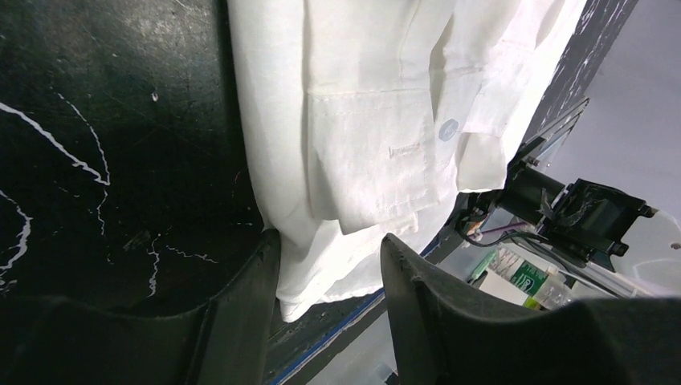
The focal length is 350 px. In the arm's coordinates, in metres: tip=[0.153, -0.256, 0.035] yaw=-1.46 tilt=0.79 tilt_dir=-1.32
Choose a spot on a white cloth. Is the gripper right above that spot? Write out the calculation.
White cloth: at (393, 86)
Going straight down, the gripper lands at: (321, 231)
Gap right in the image ≈ 0.041 m
Gap up in the image ≈ 0.053 m
Image right, in the arm's axes = (cos(yaw), sin(yaw)) = (cos(-1.46), sin(-1.46)) = (0.111, -0.994)
Image up, in the arm's axes = (-sin(yaw), cos(yaw)) = (0.994, 0.111)
Move = gap right × image right + gap up × image up = 0.041 × (0.111, -0.994) + 0.053 × (0.994, 0.111) = (0.057, -0.035) m
New position = tip + move = (0.153, -0.256) + (0.057, -0.035) = (0.210, -0.291) m
Distance to move = √(0.057² + (-0.035)²) = 0.067 m
Lined up (within 0.02 m)? 0.067 ≥ 0.02, so no
